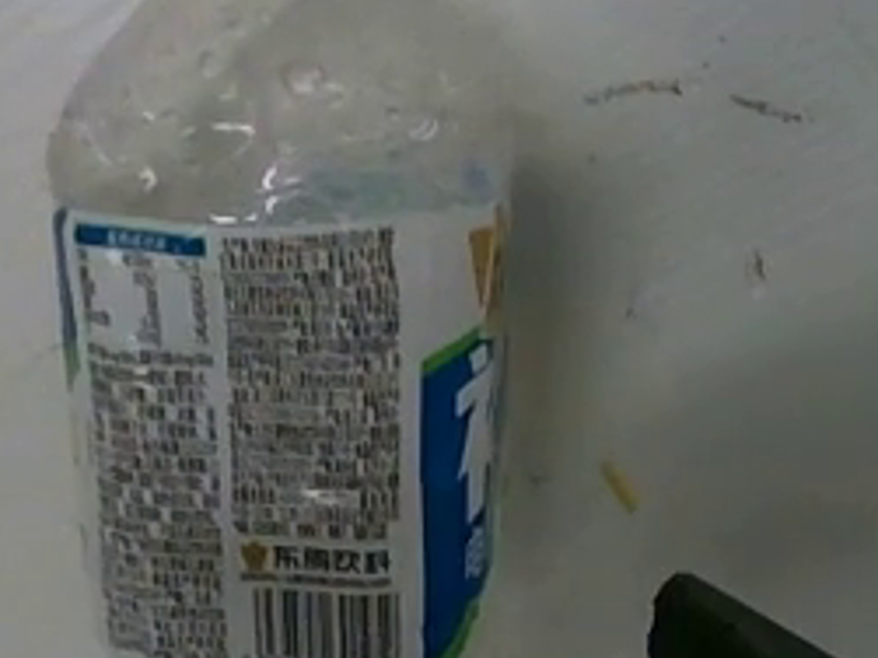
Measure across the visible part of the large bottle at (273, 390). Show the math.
True size: about 6.2 cm
Endpoints: (71, 390), (498, 390)
Size in the image = 498 - 71 = 427 px
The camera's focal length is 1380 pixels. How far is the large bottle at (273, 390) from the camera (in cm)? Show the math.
Distance = focal length * true size / size in the image = 1380 * 6.2 / 427 = 20.0 cm
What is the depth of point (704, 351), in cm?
23.9
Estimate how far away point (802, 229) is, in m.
0.228
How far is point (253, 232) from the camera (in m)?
0.181
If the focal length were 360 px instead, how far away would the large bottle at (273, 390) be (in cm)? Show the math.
Distance = focal length * true size / size in the image = 360 * 6.2 / 427 = 5.2 cm
